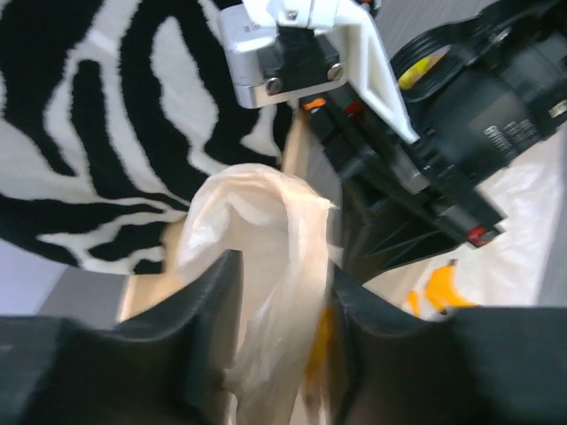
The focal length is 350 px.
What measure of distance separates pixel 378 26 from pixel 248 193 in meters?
0.537

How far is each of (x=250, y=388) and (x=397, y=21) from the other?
24.11 inches

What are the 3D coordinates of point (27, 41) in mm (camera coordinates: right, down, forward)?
(-184, -124, 247)

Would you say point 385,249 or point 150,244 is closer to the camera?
point 385,249

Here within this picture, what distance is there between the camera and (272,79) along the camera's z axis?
10.8 centimetres

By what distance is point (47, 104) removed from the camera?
284 millimetres

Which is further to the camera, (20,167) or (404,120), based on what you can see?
(20,167)

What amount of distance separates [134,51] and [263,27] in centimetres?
22.7

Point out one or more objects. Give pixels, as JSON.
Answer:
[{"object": "bag handle", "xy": [267, 230]}]

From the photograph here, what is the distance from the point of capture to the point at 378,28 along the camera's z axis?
56.5cm

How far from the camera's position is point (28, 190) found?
0.333 metres

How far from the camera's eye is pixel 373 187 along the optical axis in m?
0.160

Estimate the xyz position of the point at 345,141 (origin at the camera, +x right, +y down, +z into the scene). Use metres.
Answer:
(0.026, -0.031, 0.148)

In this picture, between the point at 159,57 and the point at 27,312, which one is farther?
the point at 27,312

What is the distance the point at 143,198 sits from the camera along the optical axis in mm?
447

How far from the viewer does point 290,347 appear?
10.8cm

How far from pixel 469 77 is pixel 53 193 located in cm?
38.8

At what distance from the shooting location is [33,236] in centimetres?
34.5
